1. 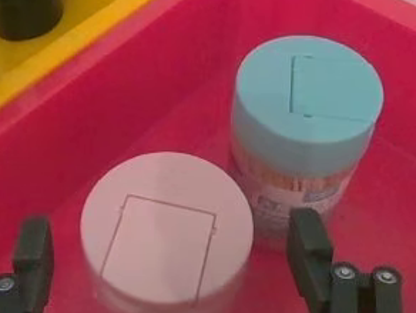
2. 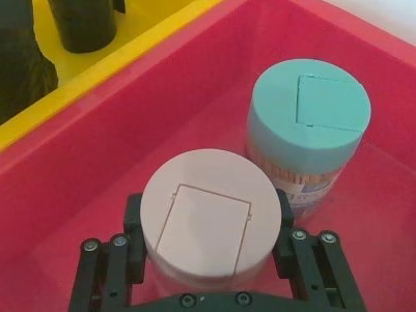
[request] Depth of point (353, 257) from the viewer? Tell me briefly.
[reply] Its depth is about 8.6 inches.
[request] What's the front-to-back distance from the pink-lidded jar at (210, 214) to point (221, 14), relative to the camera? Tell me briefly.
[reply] About 3.1 inches.
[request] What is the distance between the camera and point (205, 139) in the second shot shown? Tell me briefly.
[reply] 10.1 inches or so.
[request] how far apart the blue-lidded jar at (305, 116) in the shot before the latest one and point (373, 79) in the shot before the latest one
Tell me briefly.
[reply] ~1.1 inches
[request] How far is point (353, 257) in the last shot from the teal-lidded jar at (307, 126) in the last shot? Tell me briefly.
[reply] 3.6 inches or so.
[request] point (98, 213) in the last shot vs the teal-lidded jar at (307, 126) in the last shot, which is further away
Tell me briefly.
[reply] point (98, 213) in the last shot
